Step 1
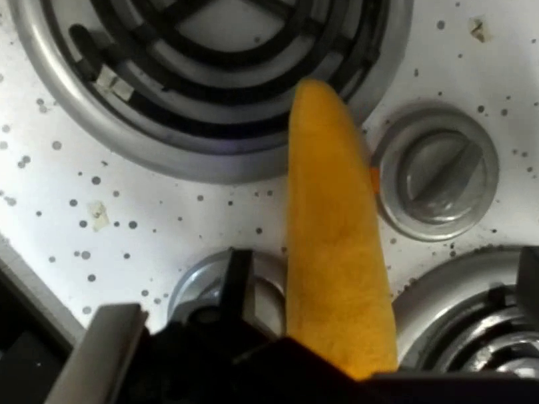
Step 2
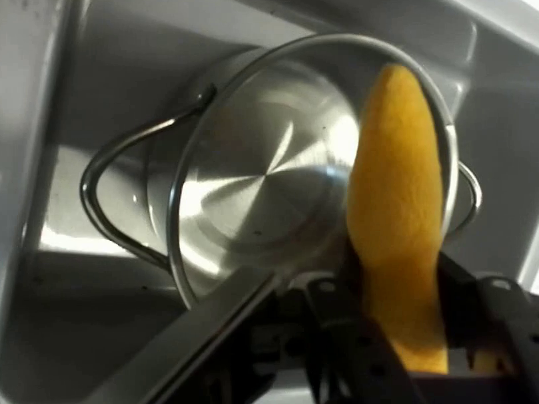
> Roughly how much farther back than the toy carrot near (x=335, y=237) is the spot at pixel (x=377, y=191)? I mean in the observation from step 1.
38 millimetres
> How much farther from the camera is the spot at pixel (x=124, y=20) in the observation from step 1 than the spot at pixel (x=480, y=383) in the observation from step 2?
76 millimetres
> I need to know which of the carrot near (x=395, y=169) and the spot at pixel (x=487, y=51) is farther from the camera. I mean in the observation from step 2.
the spot at pixel (x=487, y=51)
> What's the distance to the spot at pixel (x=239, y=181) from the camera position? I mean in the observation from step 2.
237 millimetres
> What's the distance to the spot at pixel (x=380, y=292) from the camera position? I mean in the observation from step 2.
138 millimetres
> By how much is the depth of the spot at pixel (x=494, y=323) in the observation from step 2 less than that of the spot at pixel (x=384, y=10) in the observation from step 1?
64 millimetres
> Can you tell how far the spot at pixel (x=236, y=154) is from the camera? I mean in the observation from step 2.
233 millimetres
